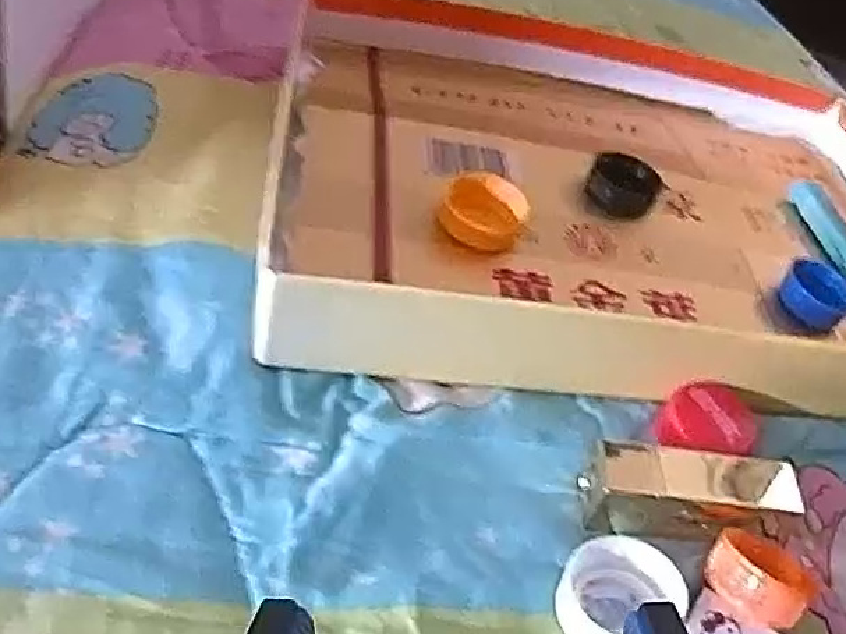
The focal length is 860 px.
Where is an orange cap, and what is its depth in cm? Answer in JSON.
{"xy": [487, 213], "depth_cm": 30.4}
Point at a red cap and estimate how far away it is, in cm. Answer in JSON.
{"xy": [703, 415], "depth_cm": 24.9}
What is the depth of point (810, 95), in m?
0.44
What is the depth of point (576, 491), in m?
0.23
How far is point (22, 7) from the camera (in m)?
0.29
